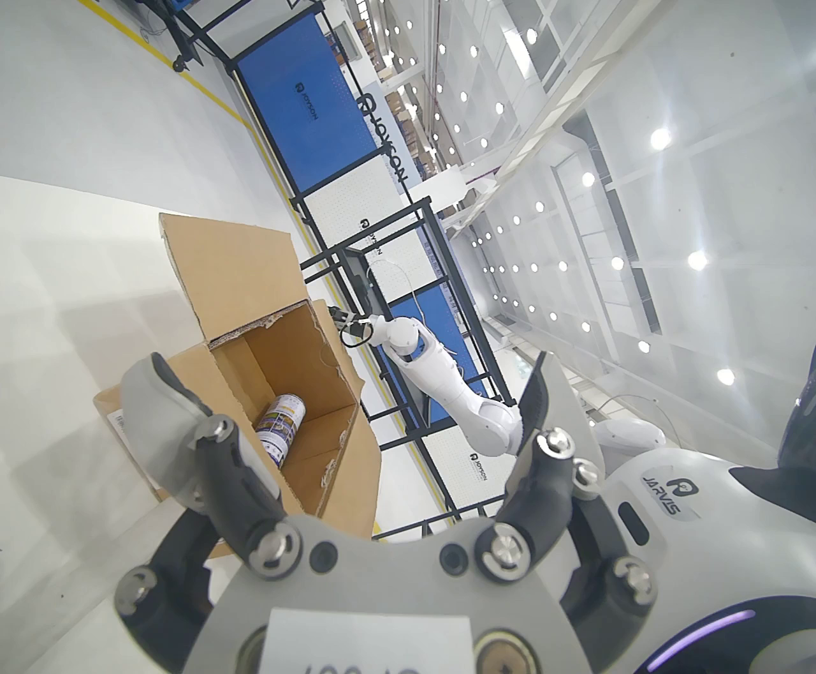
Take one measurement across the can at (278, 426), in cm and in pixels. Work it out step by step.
Actual size ≈ 6.0 cm
Opposite edges: (261, 419), (294, 434)
Apparent size = √((294 - 261)² + (434 - 419)²) = 36 px
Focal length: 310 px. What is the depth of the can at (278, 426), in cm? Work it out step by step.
Distance = focal length · actual size / apparent size = 310 · 6.0 / 36 = 51.7 cm
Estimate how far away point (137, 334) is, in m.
0.385
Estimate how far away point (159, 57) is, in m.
1.834
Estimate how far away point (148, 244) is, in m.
0.460
